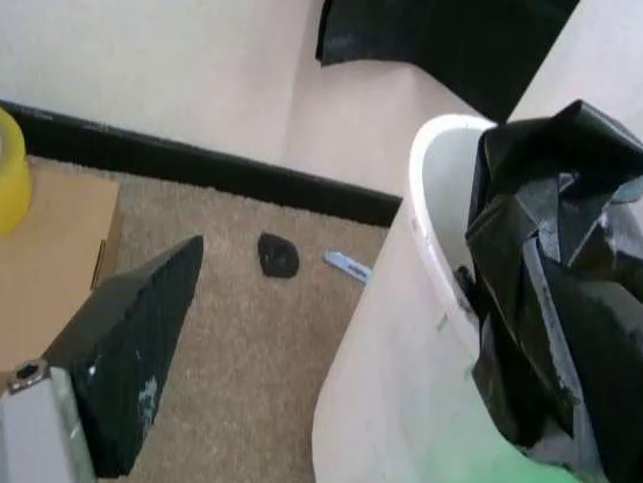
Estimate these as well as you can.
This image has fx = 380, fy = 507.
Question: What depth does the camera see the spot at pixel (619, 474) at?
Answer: About 0.079 metres

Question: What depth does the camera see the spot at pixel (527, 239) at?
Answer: About 0.110 metres

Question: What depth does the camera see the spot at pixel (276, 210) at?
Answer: About 0.596 metres

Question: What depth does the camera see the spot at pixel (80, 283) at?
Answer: About 0.357 metres

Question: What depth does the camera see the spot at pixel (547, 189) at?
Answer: About 0.124 metres

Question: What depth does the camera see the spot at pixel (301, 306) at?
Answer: About 0.517 metres

